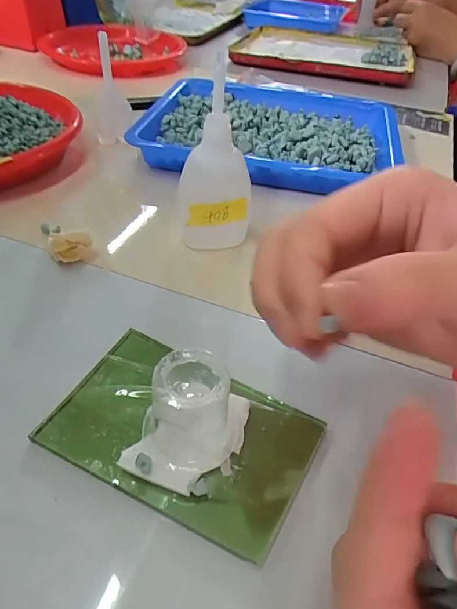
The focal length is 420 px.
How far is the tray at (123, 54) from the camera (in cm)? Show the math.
Edges: (38, 45), (185, 54)
Physical size ≈ 19.6 cm
Size in the image = √((185 − 38)² + (54 − 45)²) = 147 px
Distance from the camera = focal length × physical size ÷ size in the image = 420 × 19.6 ÷ 147 = 56.0 cm
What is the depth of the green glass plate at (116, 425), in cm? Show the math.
Edges: (73, 389), (296, 497)
Physical size ≈ 10.4 cm
Size in the image = √((296 − 73)² + (497 − 389)²) = 248 px
Distance from the camera = focal length × physical size ÷ size in the image = 420 × 10.4 ÷ 248 = 17.6 cm
